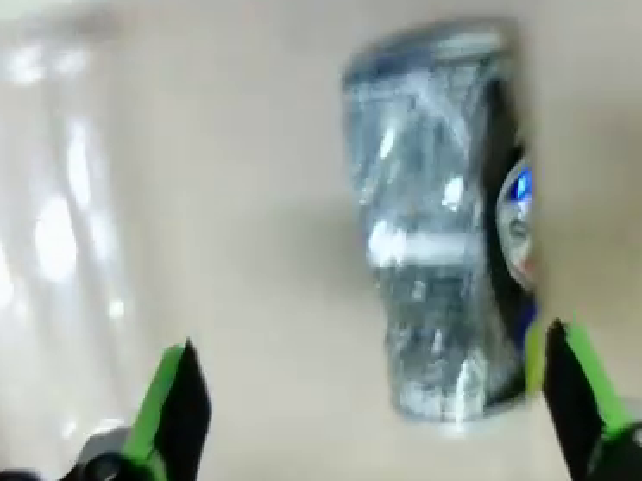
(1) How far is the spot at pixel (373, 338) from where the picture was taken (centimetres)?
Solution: The depth is 24.3 centimetres.
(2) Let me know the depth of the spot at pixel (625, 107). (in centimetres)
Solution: Estimated at 18.6 centimetres.
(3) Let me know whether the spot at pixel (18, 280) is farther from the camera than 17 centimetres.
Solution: yes
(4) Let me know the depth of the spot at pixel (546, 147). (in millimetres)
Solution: That's 200 millimetres.
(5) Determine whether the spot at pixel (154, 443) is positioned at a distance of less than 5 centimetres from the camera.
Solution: no
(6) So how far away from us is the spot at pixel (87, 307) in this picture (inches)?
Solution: That's 11.7 inches.
